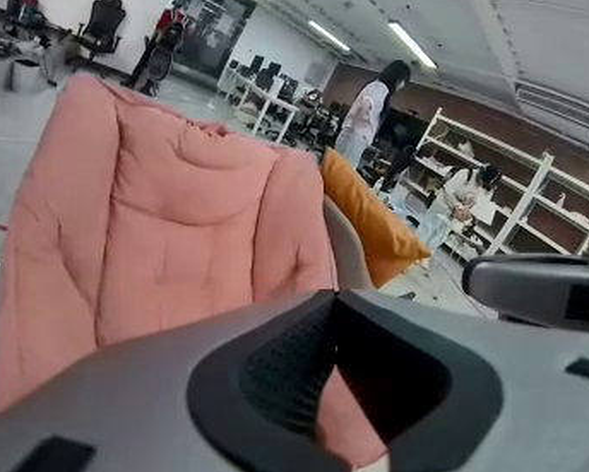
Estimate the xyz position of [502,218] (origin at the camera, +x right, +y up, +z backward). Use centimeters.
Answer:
(291.4, 10.8, -299.9)

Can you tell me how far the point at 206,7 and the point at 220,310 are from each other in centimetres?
537.6

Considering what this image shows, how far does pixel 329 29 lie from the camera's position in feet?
12.45

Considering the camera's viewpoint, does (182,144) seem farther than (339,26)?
No

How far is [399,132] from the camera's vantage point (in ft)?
14.20

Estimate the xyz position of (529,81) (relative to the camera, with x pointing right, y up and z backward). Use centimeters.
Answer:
(328.6, 199.7, -226.9)

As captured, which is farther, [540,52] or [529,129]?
[529,129]

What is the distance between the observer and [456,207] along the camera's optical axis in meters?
2.24

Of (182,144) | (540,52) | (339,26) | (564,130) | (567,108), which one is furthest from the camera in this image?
(339,26)

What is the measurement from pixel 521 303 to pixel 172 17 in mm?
4034

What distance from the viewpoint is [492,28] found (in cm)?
169.9

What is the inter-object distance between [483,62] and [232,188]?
430.3cm

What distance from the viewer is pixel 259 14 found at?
12.016 ft

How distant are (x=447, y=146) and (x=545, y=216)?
195.4cm

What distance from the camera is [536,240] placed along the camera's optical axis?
8.657 ft

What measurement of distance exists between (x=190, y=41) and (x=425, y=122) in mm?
4666

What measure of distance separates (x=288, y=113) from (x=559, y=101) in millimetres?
4186

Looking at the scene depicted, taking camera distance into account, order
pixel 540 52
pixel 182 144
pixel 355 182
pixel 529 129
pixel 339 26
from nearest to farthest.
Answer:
pixel 182 144
pixel 355 182
pixel 540 52
pixel 529 129
pixel 339 26

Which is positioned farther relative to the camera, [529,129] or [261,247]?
[529,129]

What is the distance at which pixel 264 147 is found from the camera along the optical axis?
64.6 cm

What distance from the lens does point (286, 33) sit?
3864 millimetres

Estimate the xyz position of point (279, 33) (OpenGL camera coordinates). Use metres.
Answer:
(-0.392, 3.686, -3.853)

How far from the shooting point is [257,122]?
390.8 cm
